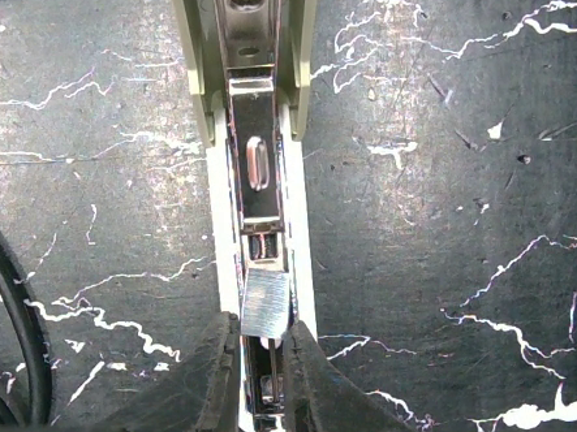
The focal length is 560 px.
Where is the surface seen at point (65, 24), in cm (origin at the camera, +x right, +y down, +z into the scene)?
(-7.2, -6.2, 18.5)

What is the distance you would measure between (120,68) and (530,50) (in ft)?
0.44

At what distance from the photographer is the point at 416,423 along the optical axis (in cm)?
18.8

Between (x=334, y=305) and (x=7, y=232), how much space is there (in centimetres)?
11.1

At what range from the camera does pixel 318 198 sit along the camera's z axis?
188 mm

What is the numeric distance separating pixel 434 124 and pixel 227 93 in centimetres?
7.8

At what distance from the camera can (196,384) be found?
0.09 m

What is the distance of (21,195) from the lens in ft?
0.60

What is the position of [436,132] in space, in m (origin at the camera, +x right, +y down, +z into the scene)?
(0.049, -0.027, 0.190)

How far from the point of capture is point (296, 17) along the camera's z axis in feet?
0.41

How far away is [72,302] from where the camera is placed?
18.3 centimetres

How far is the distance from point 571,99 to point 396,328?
0.315 feet

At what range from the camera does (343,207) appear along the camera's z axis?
0.617ft

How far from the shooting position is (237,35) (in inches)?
5.13

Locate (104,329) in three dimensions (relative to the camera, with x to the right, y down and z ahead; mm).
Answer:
(-61, 38, 183)

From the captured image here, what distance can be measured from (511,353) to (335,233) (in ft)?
0.24

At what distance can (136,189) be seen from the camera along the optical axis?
0.606 ft
